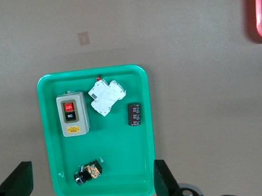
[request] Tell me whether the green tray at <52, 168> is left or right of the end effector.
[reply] The answer is left.
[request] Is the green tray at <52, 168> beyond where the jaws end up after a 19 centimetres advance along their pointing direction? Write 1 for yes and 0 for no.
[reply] 1
